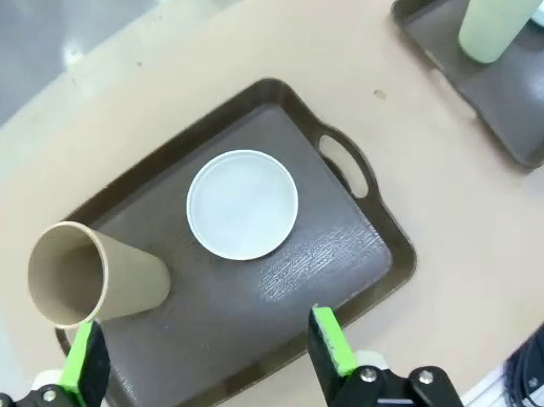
<question>Edge to edge, how wide is the white bowl? Round it. Tell me briefly.</question>
<answer>11 cm wide.</answer>
<question>What's the depth to the tan cup? Round it. Tell me briefly.</question>
<answer>The tan cup sits about 38 cm away.</answer>
<question>Based on this photo, what's the distance between the white bowl at pixel (243, 206) and the tan cup at pixel (90, 277)? Round it. Tell me briefly.</question>
<answer>Best guess: 18 cm.</answer>
